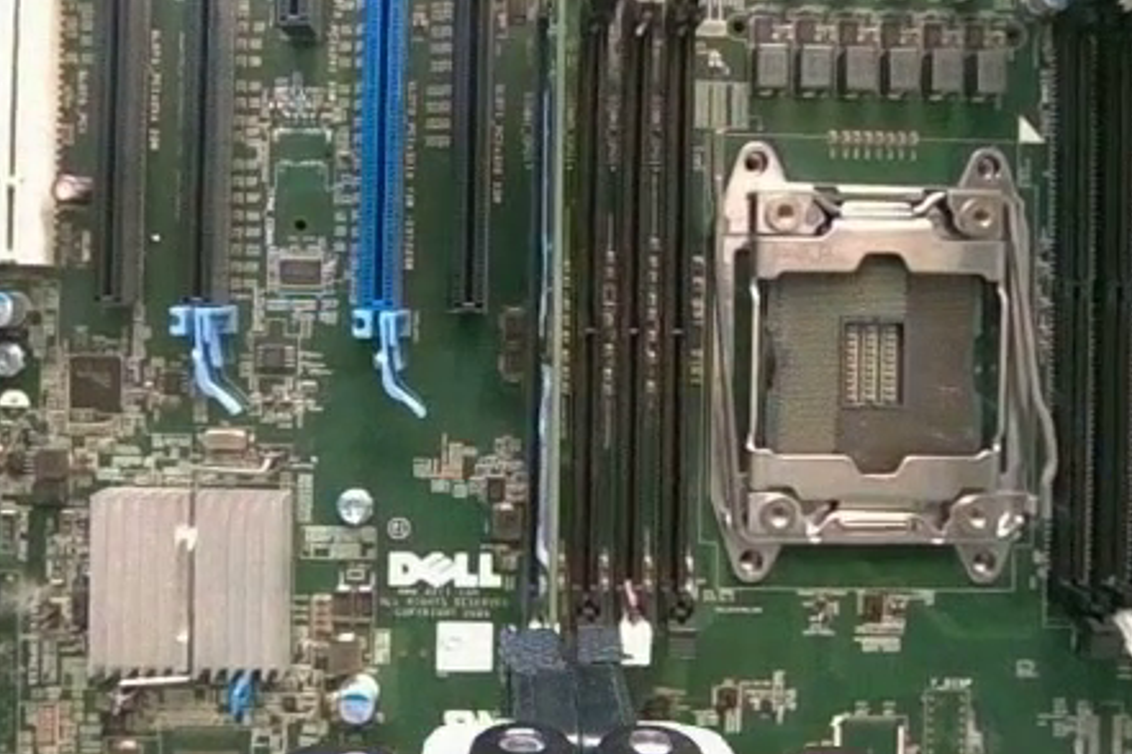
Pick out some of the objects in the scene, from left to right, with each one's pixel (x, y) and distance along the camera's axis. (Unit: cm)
- silver heatsink: [186, 580], 23.0 cm
- black PCIe slot: [632, 383], 23.8 cm

